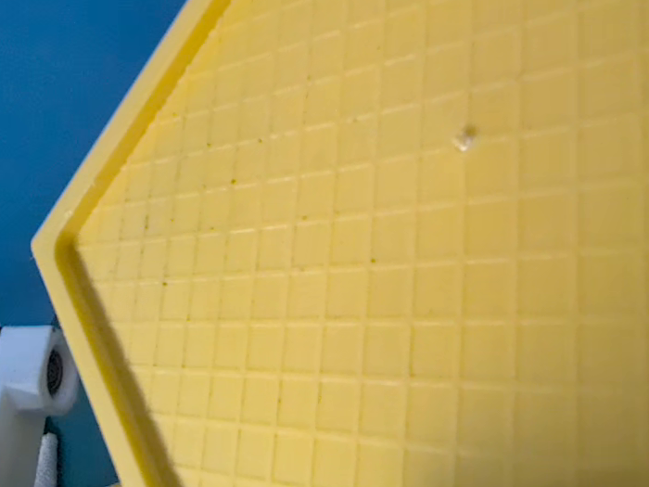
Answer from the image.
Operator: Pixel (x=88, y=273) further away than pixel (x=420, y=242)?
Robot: yes
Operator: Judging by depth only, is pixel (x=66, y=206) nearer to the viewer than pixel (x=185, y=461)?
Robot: no
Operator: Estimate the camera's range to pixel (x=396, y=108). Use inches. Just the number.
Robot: 5.2
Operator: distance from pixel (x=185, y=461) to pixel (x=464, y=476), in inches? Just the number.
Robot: 2.7
